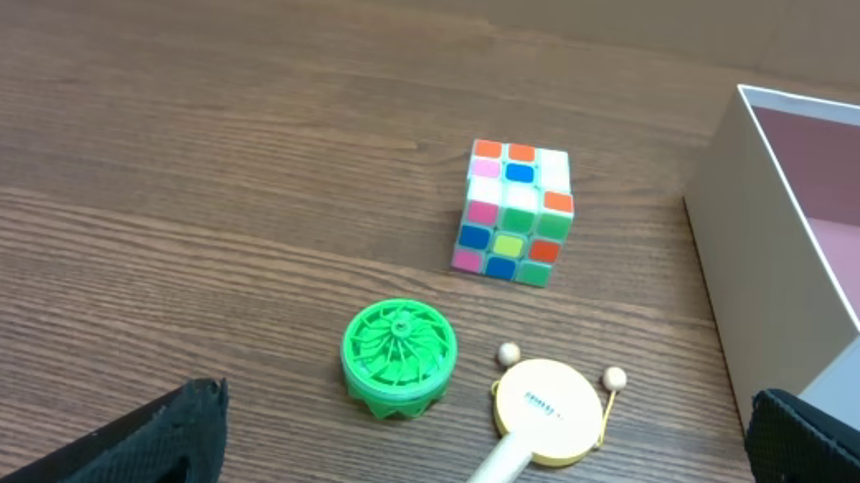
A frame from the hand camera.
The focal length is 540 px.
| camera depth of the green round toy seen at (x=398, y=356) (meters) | 0.239 |
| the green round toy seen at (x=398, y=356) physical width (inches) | 2.0 |
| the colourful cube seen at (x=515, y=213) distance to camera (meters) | 0.275 |
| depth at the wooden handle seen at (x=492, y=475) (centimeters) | 21.4 |
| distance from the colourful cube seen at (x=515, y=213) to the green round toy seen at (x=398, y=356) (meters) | 0.091 |
